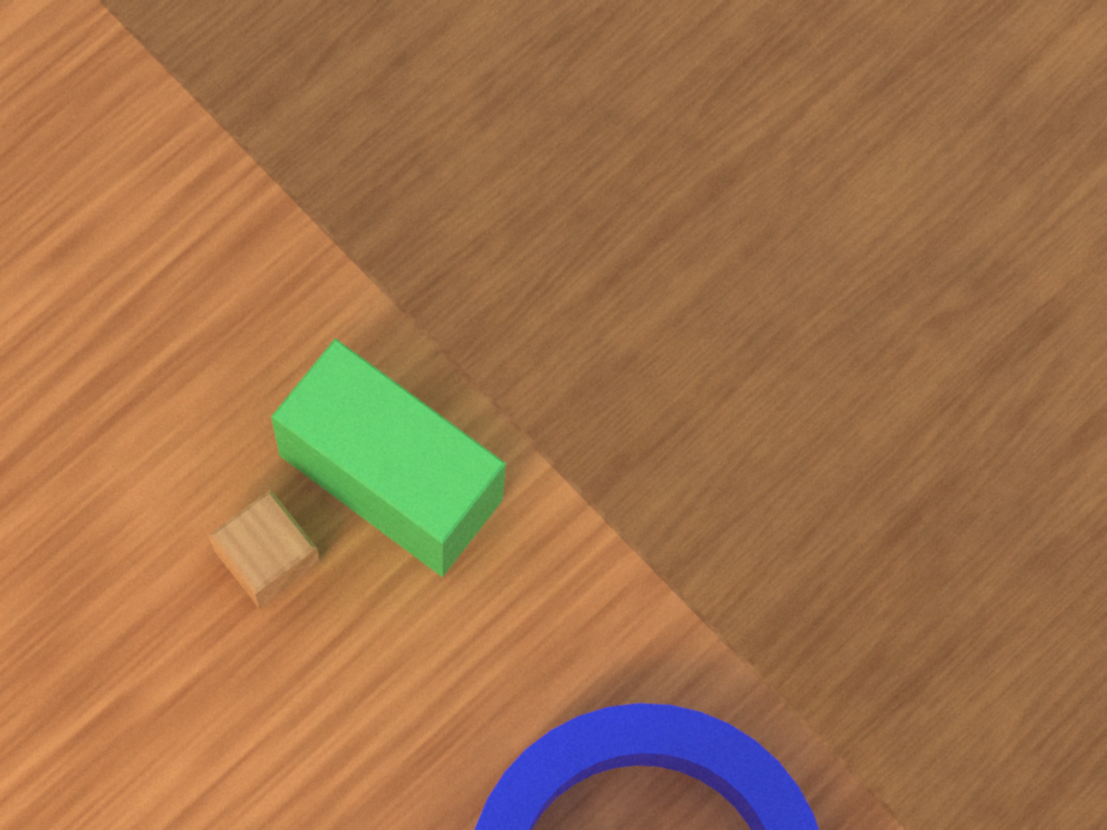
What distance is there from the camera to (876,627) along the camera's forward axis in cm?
146.9

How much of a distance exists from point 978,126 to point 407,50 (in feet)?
1.099

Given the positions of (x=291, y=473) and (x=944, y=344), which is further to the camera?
(x=944, y=344)

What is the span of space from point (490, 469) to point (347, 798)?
0.359 ft

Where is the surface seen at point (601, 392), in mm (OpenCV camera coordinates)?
(27, -13, 1500)

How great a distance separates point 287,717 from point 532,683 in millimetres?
75

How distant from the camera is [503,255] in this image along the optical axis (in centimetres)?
152.1

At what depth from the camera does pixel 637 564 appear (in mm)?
828

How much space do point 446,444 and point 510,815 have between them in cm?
11.0

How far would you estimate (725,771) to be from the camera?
0.787 meters

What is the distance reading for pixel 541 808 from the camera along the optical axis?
78.1 cm

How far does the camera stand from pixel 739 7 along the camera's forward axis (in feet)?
5.150

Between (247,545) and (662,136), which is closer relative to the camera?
(247,545)

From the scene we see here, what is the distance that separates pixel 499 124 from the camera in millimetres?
1543

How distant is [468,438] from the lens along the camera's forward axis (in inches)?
31.07

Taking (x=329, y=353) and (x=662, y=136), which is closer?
(x=329, y=353)

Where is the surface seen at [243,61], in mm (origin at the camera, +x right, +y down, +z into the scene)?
(-180, -205, 1547)
